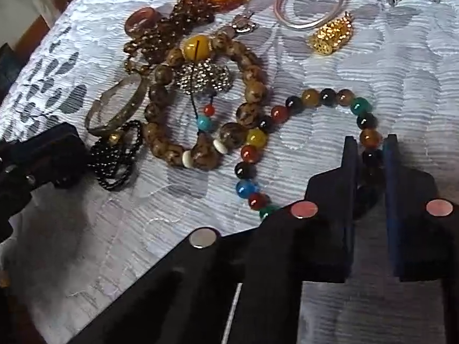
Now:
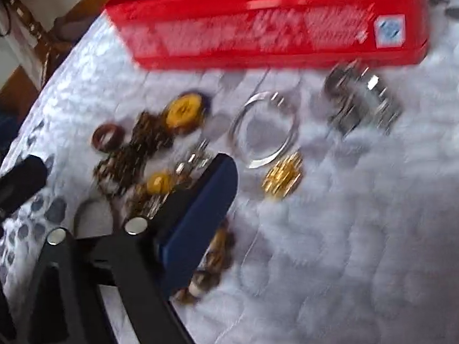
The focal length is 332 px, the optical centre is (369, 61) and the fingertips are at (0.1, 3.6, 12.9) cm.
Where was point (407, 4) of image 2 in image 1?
out of view
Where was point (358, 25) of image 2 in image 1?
out of view
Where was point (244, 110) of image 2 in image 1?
out of view
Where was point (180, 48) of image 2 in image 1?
out of view
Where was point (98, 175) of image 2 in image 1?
[129, 51]
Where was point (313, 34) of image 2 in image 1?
out of view
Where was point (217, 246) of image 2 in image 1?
[253, 99]
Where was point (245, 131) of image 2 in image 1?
[293, 2]
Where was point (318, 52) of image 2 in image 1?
out of view
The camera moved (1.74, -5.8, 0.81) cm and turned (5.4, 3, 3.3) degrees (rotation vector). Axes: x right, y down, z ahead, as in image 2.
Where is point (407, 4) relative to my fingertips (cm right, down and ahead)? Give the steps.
In image 1: out of view, so can't triangulate
Estimated depth ≈ 17.8 cm
Right of the camera = (x − centre x) × depth ÷ focal length = (407 − 369) × 17.8 ÷ 332 = 2.0 cm
Down from the camera = (y − centre y) × depth ÷ focal length = (4 − 61) × 17.8 ÷ 332 = -3.1 cm
From the fingertips = (right, down, depth) − fingertips = (2.0, -3.1, 17.8) − (0.1, 3.6, 12.9) = (1.9, -6.7, 4.9) cm
Is that point where the fingertips would close? no
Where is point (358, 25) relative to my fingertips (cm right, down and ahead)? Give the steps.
In image 1: out of view, so can't triangulate
Estimated depth ≈ 19.0 cm
Right of the camera = (x − centre x) × depth ÷ focal length = (358 − 369) × 19.0 ÷ 332 = -0.6 cm
Down from the camera = (y − centre y) × depth ÷ focal length = (25 − 61) × 19.0 ÷ 332 = -2.1 cm
From the fingertips = (right, down, depth) − fingertips = (-0.6, -2.1, 19.0) − (0.1, 3.6, 12.9) = (-0.7, -5.7, 6.1) cm
Is that point where the fingertips would close? no
